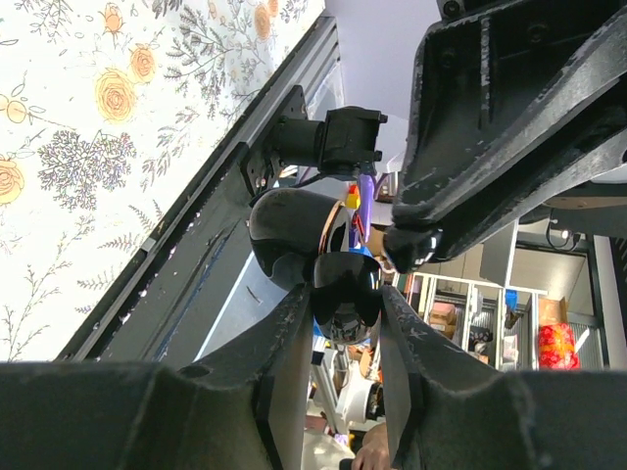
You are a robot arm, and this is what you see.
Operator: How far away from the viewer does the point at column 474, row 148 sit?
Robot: Judging by eye, the point at column 474, row 148 is 11.5cm from the camera.
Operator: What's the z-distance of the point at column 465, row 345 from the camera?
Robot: The point at column 465, row 345 has a depth from the camera of 386.2cm.
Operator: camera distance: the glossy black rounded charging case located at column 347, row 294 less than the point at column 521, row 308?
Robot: Yes.
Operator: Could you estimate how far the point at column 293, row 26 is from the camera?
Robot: In camera coordinates, the point at column 293, row 26 has a depth of 60.4cm.
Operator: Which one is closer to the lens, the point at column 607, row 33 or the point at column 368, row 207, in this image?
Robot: Of the point at column 368, row 207 and the point at column 607, row 33, the one nearer the lens is the point at column 607, row 33.
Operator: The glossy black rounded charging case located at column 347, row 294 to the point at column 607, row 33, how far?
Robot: The straight-line distance between the glossy black rounded charging case located at column 347, row 294 and the point at column 607, row 33 is 10.1cm.
